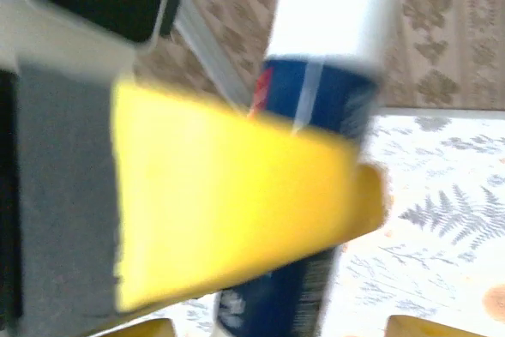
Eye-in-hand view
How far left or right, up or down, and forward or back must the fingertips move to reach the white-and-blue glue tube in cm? 0.6 centimeters right; 6.7 centimeters up; 0.5 centimeters back
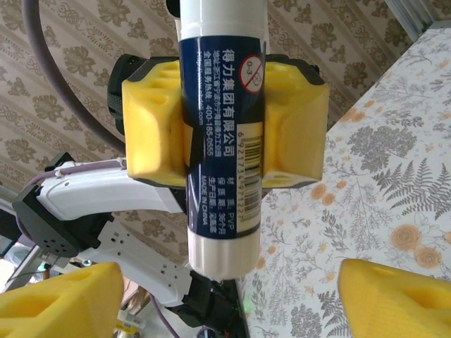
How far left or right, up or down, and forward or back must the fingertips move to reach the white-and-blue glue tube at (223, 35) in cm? 0.2 centimeters left; 7.3 centimeters up; 0.5 centimeters forward
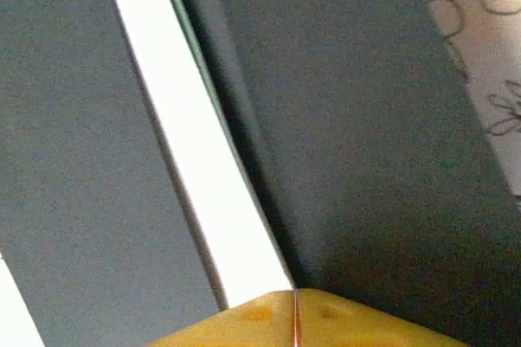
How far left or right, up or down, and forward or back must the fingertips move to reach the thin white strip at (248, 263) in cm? 1.0 centimeters left; 0.5 centimeters up; 0.9 centimeters forward
